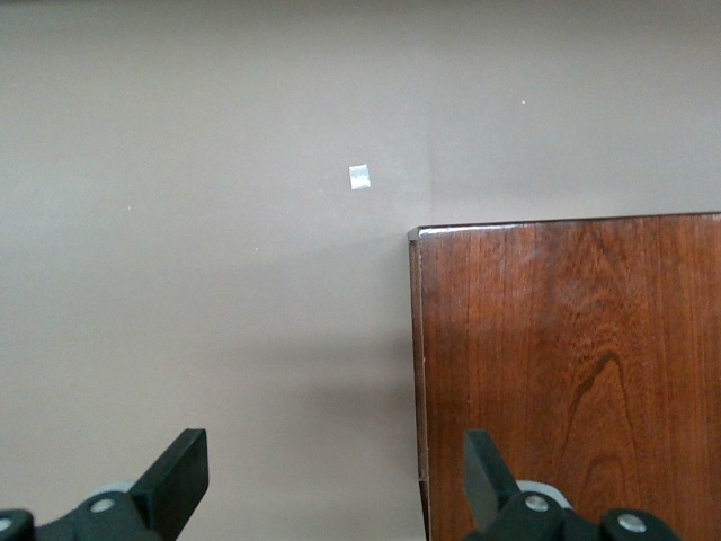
From the look of it, point column 408, row 396 is 581 mm from the camera.
The z-distance from the camera to point column 526, row 346 is 366 mm.
The vector from point column 492, row 113 to point column 166, row 434 has a length of 611 mm.
In this image, the depth of point column 455, row 242 is roughly 361 mm.
The real-world distance between point column 604, row 326 and point column 302, row 432 is approximately 402 mm.
Given point column 604, row 326 and point column 166, row 434, the farther one from the lens is point column 166, row 434.
